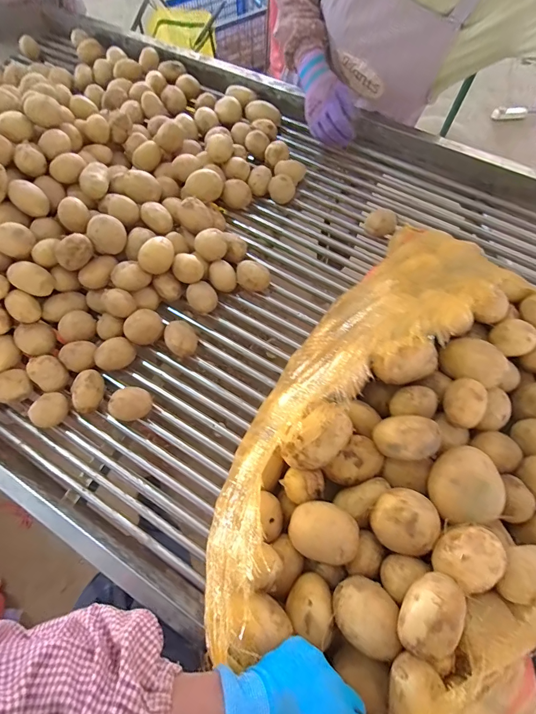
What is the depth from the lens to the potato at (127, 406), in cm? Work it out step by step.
Edge pixels: (107, 404), (153, 404)
Real size across the view ≈ 7.6 cm
Size in the image = 153 - 107 = 46 px
Focal length ≈ 360 px
Depth = focal length × real size / size in the image = 360 × 7.6 / 46 = 59.5 cm
